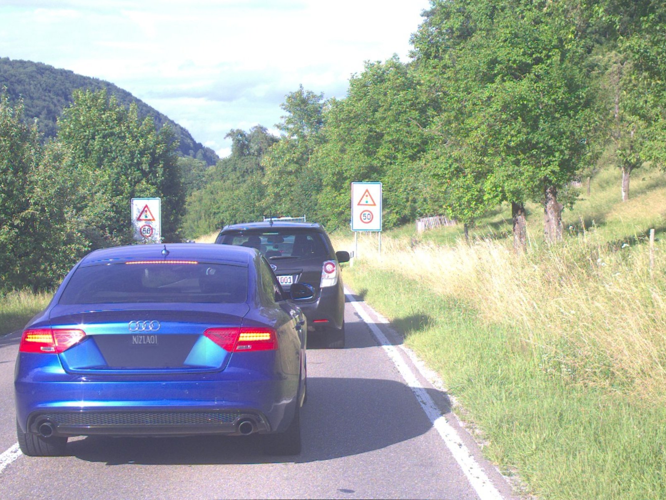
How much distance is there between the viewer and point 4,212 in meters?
36.9

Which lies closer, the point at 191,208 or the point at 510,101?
the point at 510,101

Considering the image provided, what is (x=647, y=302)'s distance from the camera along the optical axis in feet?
47.1

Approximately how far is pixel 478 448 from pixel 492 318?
9.61m

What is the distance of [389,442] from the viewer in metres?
10.2

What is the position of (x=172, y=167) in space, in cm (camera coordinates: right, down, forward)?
(-762, -387, 6766)

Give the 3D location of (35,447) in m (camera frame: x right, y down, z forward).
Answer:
(-1.86, 1.23, 8.91)

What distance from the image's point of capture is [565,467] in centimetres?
840

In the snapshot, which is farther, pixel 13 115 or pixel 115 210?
pixel 115 210

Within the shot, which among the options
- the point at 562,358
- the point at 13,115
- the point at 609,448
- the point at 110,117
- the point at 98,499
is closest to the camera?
the point at 98,499

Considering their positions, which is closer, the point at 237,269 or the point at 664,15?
the point at 237,269

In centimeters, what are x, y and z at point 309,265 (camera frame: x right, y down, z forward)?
(-29, 18, 1720)

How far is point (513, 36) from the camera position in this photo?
32.0 m

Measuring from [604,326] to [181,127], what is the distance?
57.8 metres

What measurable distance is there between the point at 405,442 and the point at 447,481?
5.71 ft

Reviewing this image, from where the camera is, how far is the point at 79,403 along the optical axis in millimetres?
8224

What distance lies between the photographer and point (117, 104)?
68.3 m

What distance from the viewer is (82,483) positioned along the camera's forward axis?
8.47 m

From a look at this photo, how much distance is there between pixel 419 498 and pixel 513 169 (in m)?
24.4

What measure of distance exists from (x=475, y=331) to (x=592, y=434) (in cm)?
890

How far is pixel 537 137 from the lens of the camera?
31818 mm

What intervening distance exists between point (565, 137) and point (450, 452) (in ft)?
74.6

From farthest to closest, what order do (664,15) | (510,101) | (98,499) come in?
(510,101)
(664,15)
(98,499)
